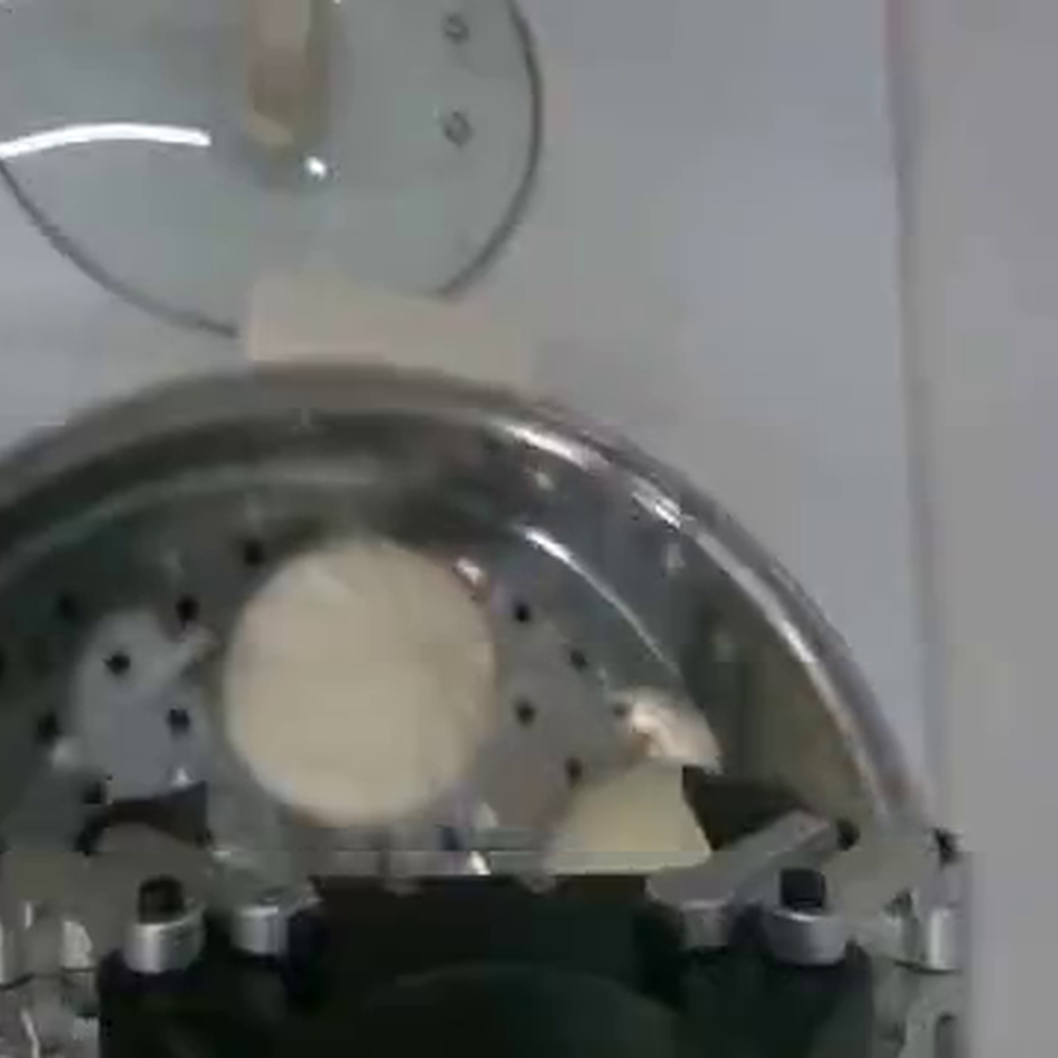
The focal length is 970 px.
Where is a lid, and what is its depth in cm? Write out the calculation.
Pixel: (229, 140)
Edge pixels: (1, 165), (533, 165)
Apparent size = 533 - 1 = 532 px
Actual size ≈ 26.0 cm
Depth = focal length · actual size / apparent size = 970 · 26.0 / 532 = 47.4 cm
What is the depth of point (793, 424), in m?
0.51
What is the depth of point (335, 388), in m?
0.24
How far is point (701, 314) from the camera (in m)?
0.51
